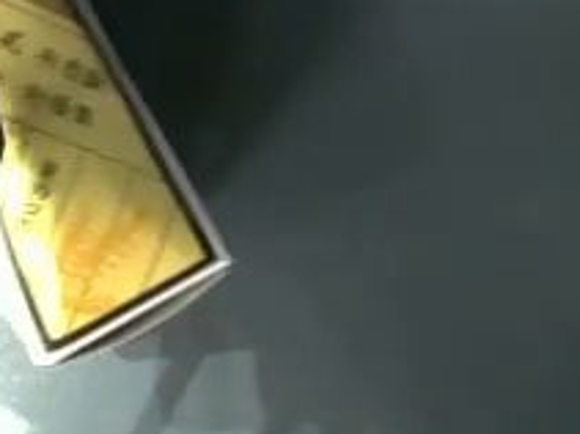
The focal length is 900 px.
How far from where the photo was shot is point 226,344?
8.19 inches

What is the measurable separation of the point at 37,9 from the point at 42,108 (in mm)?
16

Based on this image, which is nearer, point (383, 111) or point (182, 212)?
point (182, 212)

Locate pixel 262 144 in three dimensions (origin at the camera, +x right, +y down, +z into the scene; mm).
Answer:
(-6, -16, 201)

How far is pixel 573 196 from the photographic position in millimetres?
217

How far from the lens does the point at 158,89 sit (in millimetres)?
194

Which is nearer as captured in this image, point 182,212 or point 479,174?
point 182,212

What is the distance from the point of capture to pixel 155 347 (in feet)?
0.671

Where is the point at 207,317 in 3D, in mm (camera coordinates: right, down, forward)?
(-19, 22, 206)

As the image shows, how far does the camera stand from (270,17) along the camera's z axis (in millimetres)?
195

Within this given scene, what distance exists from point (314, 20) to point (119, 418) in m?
0.100

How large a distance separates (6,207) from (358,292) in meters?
0.097

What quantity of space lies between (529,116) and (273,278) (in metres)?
0.071

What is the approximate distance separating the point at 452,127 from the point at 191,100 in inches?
2.38

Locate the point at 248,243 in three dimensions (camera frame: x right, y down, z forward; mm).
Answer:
(-10, 6, 205)

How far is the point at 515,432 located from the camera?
0.227 m

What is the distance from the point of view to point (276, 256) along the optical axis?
20.6 cm

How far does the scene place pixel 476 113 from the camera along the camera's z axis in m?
0.208

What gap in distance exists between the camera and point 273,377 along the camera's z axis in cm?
21.2

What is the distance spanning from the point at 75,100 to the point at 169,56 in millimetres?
56
